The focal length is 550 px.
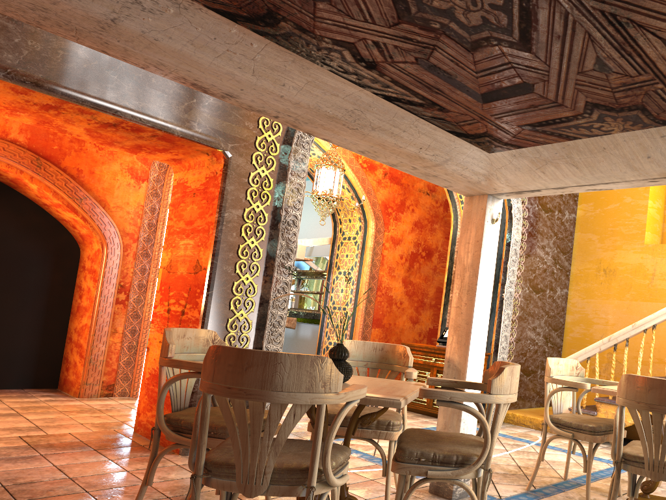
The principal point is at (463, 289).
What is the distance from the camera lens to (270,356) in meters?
2.36

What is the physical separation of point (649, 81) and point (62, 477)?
4590mm

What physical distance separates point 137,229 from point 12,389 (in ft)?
8.23

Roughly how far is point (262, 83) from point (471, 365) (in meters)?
2.60

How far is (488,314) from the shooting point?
182 inches

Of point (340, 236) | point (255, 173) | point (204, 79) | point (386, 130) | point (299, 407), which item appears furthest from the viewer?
point (340, 236)

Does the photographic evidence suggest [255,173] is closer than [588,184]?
No

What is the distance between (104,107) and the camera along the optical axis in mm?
4265

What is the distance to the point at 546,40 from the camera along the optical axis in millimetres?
2281

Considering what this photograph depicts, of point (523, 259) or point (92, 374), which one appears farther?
point (523, 259)

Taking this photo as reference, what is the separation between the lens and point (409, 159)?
3.80 meters

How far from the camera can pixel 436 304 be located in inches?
470

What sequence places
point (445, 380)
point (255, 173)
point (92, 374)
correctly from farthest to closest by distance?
point (92, 374), point (255, 173), point (445, 380)

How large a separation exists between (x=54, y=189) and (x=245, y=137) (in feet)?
10.7

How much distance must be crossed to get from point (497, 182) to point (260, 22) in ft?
7.07

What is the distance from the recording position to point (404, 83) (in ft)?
9.26

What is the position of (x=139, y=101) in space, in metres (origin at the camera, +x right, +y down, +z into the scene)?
(-2.65, -1.51, 4.45)

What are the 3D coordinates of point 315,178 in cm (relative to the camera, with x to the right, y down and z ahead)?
(-239, -174, 866)

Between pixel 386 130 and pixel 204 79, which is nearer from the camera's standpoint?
pixel 204 79

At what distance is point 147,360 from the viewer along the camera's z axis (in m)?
5.54

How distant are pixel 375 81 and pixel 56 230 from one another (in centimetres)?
674

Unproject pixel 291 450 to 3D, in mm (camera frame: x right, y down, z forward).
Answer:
(-862, 803, 2774)

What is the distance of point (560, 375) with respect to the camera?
532cm
